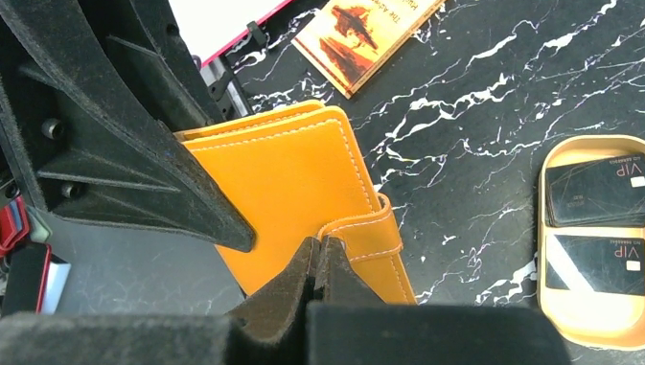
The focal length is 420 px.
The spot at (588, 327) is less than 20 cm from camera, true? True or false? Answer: false
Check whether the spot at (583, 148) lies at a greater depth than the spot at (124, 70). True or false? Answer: true
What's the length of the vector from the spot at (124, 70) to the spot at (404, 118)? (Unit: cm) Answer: 37.7 cm
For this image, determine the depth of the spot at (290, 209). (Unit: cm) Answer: 15.5 cm
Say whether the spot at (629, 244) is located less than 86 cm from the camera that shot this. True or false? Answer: true
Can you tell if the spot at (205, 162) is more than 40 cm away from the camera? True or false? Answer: false
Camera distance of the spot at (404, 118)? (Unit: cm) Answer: 49.0 cm
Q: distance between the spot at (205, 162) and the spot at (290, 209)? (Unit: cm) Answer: 3.5 cm
